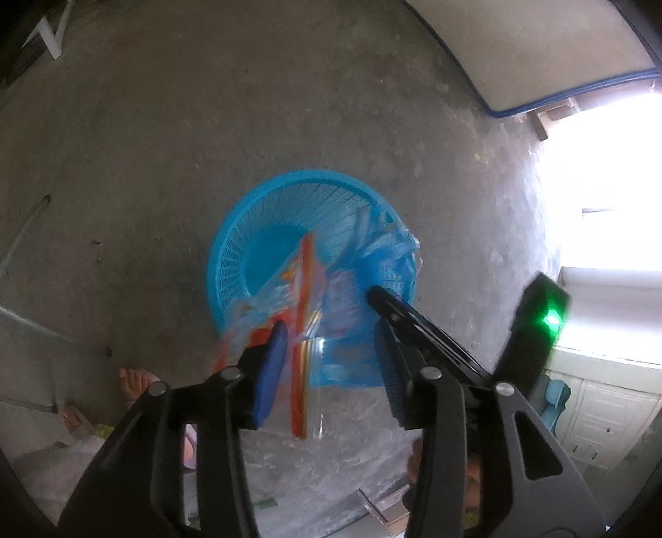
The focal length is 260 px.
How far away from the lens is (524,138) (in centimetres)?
73.4

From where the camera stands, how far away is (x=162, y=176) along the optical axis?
298 mm

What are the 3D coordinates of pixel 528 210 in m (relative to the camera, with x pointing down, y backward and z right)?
(-0.195, -0.705, 0.704)

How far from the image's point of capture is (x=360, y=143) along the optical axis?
1.397ft

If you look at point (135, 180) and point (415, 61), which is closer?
point (135, 180)

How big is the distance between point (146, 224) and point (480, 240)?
2.295 feet

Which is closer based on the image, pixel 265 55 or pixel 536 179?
pixel 265 55

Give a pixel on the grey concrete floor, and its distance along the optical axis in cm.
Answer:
(206, 124), 31.9 cm

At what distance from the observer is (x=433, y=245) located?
1.632ft

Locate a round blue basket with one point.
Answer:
(264, 231)

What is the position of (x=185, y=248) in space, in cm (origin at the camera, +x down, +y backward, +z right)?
(-2.2, -31.8, -20.9)

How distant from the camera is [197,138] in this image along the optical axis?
31.5 centimetres

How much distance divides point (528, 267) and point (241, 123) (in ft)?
3.089

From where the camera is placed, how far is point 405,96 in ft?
1.544

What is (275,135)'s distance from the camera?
364mm

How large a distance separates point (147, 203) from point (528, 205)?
1071 mm

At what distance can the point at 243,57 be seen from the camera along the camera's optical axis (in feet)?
1.077

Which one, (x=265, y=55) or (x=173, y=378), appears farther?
(x=265, y=55)

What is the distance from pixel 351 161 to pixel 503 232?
51.4 cm
